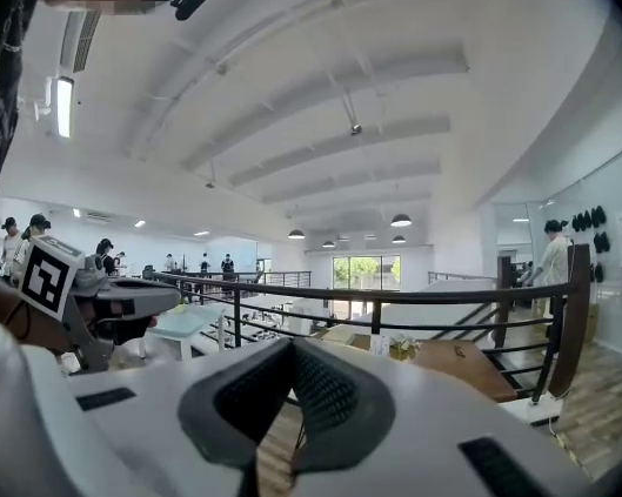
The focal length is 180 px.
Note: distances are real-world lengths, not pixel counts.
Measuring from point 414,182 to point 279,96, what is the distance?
427.5 centimetres

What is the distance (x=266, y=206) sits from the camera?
593.7cm

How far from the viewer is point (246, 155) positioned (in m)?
3.669

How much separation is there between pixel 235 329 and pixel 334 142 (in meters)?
3.808

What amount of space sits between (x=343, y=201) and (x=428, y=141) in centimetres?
332.2

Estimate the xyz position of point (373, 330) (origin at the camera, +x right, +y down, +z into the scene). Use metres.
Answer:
(0.441, 0.572, 1.161)

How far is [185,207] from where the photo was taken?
3.817 meters

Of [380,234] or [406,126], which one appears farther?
[380,234]

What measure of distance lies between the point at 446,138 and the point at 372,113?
1746 millimetres

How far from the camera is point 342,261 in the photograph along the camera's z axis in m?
6.928

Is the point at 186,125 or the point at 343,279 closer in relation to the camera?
the point at 186,125

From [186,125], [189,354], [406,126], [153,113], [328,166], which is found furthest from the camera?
[328,166]

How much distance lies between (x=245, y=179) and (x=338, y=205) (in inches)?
128.02

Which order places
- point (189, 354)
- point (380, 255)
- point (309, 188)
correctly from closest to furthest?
point (189, 354)
point (309, 188)
point (380, 255)

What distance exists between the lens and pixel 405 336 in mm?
892

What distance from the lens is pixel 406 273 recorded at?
20.399ft

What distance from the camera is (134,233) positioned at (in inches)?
170.93

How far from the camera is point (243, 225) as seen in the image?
17.334 feet

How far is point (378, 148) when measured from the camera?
3.500 metres

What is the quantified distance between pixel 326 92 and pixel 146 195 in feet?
13.646

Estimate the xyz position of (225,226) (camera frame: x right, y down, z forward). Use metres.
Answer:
(-2.473, -0.651, 4.787)

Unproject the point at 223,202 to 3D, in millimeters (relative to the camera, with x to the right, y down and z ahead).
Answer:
(-2503, -1338, 4721)

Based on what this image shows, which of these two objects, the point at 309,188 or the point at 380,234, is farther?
the point at 380,234
